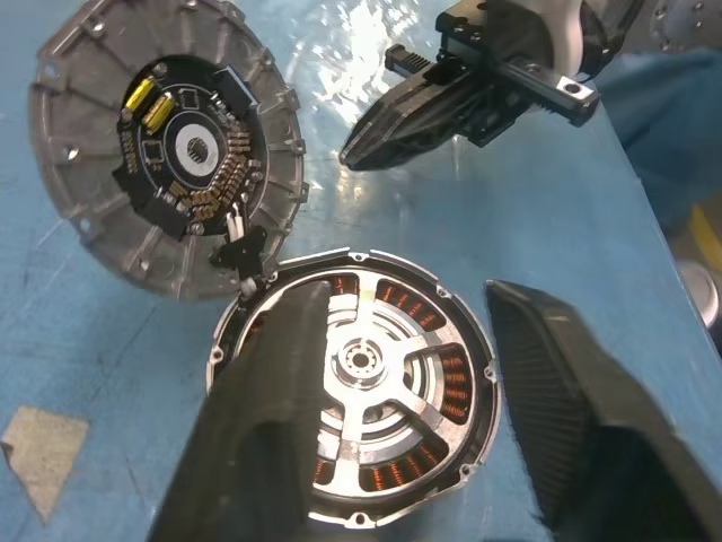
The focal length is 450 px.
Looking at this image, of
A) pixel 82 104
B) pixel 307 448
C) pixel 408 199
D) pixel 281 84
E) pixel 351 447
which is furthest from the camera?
pixel 408 199

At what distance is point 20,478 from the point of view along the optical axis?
13.5 centimetres

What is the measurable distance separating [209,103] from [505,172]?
0.178 meters

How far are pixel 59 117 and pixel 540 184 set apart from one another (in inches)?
9.17

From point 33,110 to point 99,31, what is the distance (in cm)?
2.5

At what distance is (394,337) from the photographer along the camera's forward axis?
15.2 centimetres

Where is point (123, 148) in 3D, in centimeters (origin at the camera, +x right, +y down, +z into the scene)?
(-6.3, -3.3, 11.7)

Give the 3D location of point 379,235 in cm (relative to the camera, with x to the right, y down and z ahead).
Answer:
(0.8, -1.8, 21.6)

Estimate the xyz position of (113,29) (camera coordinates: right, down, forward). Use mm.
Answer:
(-61, -60, 109)

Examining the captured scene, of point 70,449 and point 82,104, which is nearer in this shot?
point 82,104

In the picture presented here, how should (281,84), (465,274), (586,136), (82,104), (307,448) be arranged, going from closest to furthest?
(307,448)
(82,104)
(281,84)
(465,274)
(586,136)

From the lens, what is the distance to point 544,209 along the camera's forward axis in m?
0.245

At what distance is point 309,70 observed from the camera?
0.287 metres

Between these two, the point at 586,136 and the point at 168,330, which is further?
the point at 586,136

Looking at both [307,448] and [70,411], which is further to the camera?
[70,411]

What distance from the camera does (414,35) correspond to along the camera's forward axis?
1.094 feet

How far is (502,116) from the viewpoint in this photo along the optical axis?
8.31 inches

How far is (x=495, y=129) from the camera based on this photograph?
0.214 meters

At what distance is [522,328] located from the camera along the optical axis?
8.3 centimetres

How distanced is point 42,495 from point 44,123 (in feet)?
0.359

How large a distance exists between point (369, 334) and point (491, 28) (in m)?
0.144

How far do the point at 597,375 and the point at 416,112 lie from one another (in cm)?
14.7

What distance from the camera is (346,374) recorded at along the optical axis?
0.464ft
